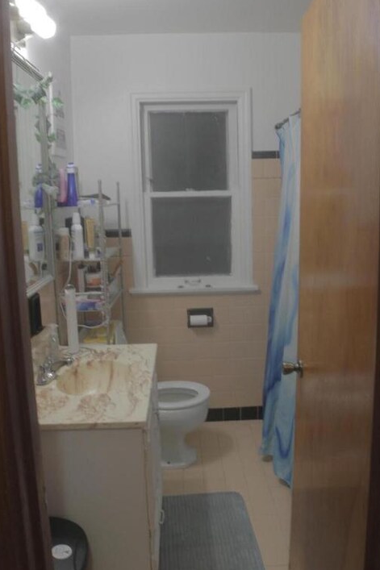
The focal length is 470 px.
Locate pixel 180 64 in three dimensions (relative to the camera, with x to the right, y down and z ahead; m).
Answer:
(-0.06, -1.30, 2.76)

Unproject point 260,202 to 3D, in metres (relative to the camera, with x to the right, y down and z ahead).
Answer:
(0.44, -0.51, 2.91)

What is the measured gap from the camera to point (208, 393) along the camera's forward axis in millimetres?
2634

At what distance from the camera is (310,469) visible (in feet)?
4.82

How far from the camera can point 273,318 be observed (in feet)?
8.63

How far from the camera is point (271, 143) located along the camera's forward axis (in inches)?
112

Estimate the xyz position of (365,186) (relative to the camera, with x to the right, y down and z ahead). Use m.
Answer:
(0.37, -0.21, 0.98)

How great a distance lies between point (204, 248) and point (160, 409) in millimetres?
1096

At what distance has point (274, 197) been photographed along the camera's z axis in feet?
9.54

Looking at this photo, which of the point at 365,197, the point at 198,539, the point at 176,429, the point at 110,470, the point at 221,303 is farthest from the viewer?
the point at 221,303

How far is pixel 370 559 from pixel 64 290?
5.32ft

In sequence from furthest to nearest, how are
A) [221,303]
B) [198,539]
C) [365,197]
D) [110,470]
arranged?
[221,303] > [198,539] > [110,470] > [365,197]

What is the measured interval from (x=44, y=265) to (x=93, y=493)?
975 millimetres

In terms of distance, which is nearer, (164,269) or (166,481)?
(166,481)

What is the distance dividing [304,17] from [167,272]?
74.7 inches

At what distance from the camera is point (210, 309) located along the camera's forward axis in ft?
9.80

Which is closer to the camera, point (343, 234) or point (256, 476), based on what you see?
point (343, 234)

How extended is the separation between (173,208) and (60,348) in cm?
128

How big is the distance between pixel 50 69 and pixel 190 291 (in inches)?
57.2

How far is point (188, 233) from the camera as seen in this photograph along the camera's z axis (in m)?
3.04

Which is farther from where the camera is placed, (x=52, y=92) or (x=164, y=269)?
(x=164, y=269)

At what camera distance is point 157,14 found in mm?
2411

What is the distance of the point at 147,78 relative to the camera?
9.08 feet
